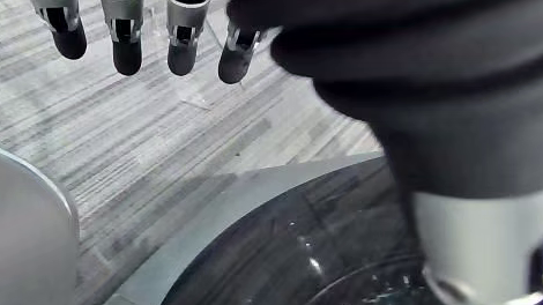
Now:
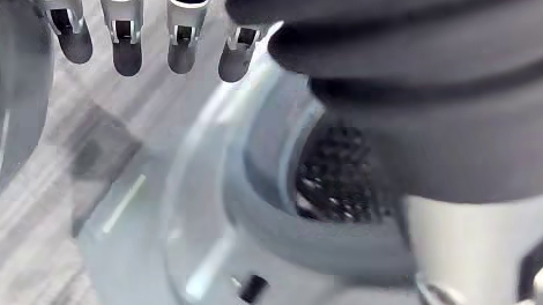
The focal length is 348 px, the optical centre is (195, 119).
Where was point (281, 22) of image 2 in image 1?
on the gripper
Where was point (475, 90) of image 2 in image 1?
on the gripper
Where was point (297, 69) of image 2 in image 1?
on the gripper
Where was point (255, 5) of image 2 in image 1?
on the gripper
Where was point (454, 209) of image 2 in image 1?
on the gripper
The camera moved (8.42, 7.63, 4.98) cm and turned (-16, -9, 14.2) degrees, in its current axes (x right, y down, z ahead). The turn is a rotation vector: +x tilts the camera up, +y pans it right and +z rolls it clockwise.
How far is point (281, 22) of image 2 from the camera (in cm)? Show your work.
Same point in image 1: it moves with the camera, so can't triangulate
Estimated depth ≈ 6.9 cm
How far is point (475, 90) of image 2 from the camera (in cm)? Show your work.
Same point in image 1: it moves with the camera, so can't triangulate
Estimated depth ≈ 5.6 cm
